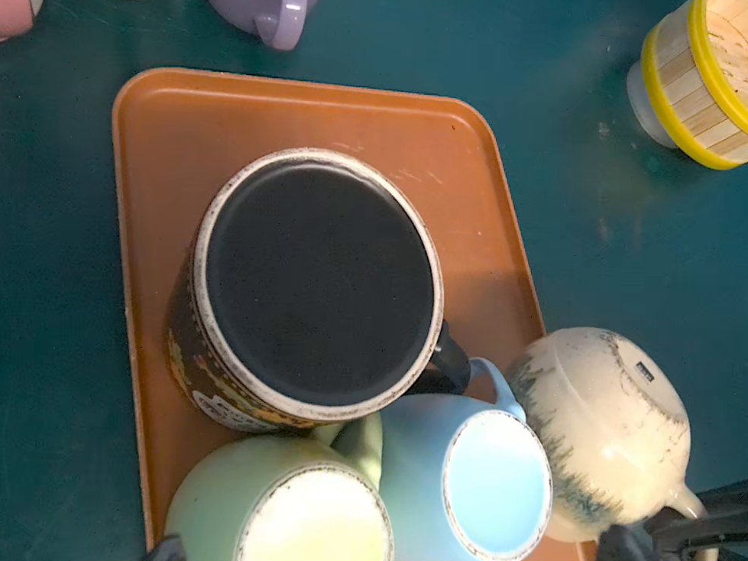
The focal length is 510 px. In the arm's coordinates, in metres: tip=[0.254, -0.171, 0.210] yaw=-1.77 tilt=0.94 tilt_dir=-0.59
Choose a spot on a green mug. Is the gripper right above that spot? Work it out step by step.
Green mug: pixel (295, 546)
Going straight down, the gripper lands at: (253, 506)
Gap right in the picture ≈ 0.015 m
Gap up in the picture ≈ -0.012 m
Picture right, in the arm's axes = (cos(yaw), sin(yaw)) = (cos(-1.77), sin(-1.77)) = (-0.198, -0.980)
Picture up, in the arm's axes = (-sin(yaw), cos(yaw)) = (0.980, -0.198)
Move = gap right · picture right + gap up · picture up = 0.015 · (-0.198, -0.980) + (-0.012) · (0.980, -0.198) = (-0.015, -0.012) m
Target = tip + move = (0.254, -0.171) + (-0.015, -0.012) = (0.239, -0.183) m
Length of the move = √((-0.015)² + (-0.012)²) = 0.019 m
Lined up (within 0.02 m)? 0.019 < 0.02, so yes
